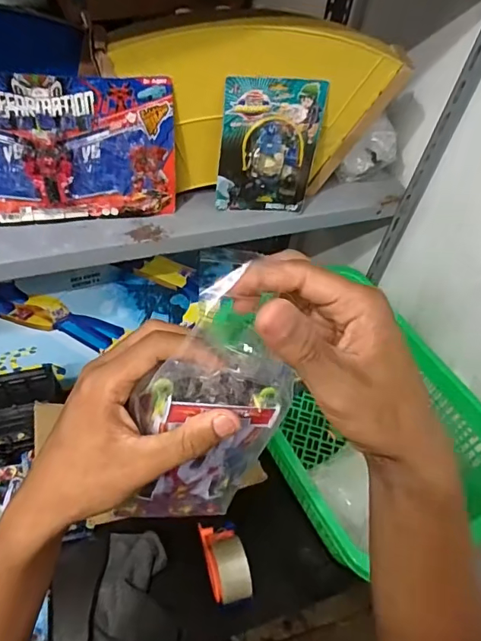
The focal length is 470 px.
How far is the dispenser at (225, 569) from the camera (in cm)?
76.8
